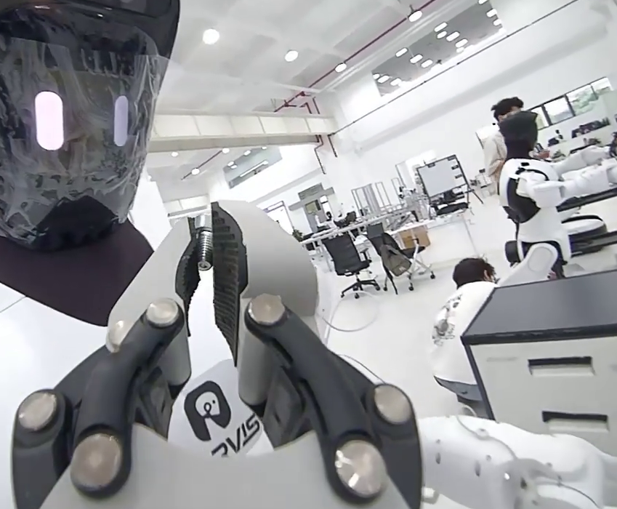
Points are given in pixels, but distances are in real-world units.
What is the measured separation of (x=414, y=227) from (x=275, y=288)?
3.62 meters

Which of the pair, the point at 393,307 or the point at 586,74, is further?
the point at 586,74

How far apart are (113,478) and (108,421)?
0.035 feet

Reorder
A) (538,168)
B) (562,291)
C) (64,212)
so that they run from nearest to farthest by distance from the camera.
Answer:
(64,212) → (562,291) → (538,168)

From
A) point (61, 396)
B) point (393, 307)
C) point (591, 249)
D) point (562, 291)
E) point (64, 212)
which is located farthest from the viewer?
point (393, 307)

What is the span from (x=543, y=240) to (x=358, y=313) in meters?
2.51

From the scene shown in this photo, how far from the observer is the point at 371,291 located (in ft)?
13.79

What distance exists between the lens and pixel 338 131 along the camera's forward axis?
663.9 centimetres

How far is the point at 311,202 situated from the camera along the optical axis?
246.40 inches

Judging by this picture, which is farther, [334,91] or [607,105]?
[334,91]

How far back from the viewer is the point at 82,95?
0.19 metres

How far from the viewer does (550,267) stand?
1.66 metres

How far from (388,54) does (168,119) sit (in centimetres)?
390.5

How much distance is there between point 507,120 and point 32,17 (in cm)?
180.9

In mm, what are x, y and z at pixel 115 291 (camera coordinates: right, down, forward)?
(-145, 28, 240)

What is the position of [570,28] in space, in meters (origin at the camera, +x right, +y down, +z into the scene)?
(3.070, -2.618, 4.233)

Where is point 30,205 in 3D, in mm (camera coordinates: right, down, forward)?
(-192, -33, 204)

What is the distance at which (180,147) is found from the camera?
5374mm

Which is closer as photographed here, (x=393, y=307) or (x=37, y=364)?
(x=37, y=364)

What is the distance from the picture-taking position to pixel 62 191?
21.2cm

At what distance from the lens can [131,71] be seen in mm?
210

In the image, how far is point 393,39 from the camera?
18.742ft

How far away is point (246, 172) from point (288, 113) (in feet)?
4.51
